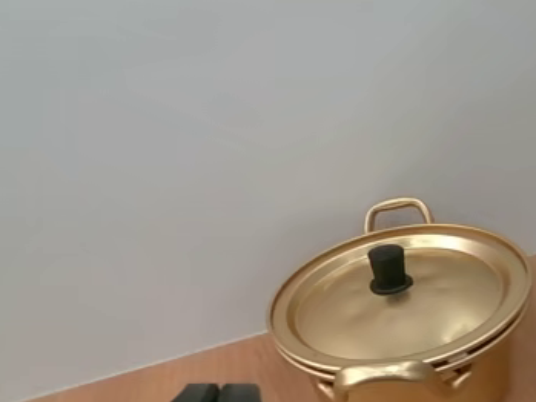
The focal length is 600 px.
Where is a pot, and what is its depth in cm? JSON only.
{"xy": [400, 321], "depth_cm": 35.2}
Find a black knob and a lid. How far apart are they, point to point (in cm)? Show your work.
Black knob: at (386, 257), depth ≈ 37.5 cm
Lid: at (416, 292), depth ≈ 37.2 cm
Gap across the image ≈ 2.9 cm
Depth gap = 37.5 − 37.2 = 0.3 cm
Straight-line distance = √(gap across the image² + depth gap²) = √(2.9² + 0.3²) = 2.9 cm
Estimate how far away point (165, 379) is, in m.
0.51
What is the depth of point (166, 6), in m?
0.40
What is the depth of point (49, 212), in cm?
45.9
